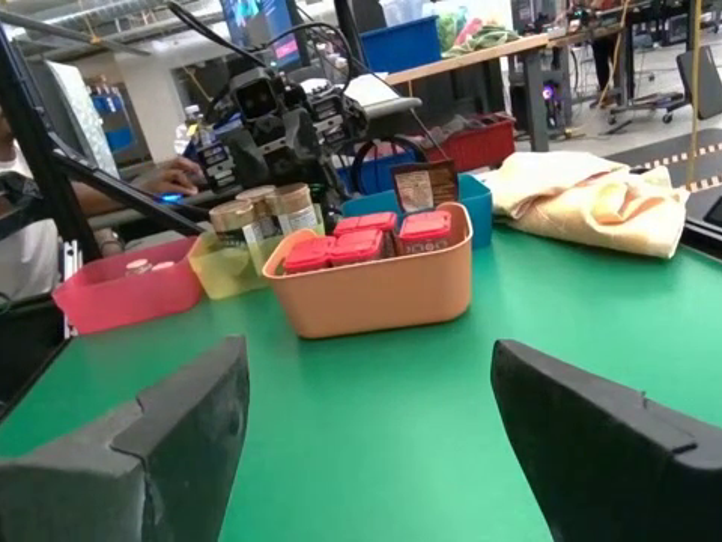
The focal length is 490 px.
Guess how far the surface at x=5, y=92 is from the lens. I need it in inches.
Approximately 23.8 inches.

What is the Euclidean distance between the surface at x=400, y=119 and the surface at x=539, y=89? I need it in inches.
Approximately 70.9 inches.

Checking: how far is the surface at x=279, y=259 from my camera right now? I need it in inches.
Approximately 20.7 inches.

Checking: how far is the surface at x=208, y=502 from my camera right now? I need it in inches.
Approximately 3.1 inches.

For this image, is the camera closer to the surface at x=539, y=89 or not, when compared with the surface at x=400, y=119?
No.

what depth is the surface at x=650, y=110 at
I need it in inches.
Approximately 182.4 inches.

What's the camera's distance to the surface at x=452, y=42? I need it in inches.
Approximately 100.0 inches.

